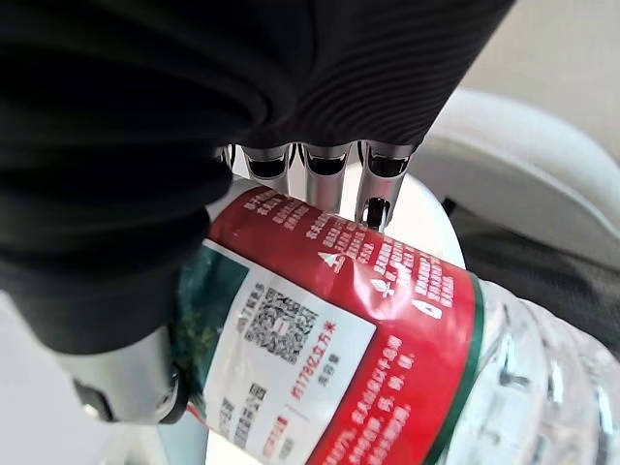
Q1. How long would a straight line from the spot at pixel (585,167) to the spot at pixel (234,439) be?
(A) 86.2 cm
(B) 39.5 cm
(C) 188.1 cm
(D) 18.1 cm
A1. B

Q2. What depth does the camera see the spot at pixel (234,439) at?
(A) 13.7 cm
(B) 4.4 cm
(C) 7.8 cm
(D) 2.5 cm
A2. C

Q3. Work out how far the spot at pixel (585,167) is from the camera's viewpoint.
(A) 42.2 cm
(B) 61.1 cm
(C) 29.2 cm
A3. C

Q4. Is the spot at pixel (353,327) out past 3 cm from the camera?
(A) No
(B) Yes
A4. B

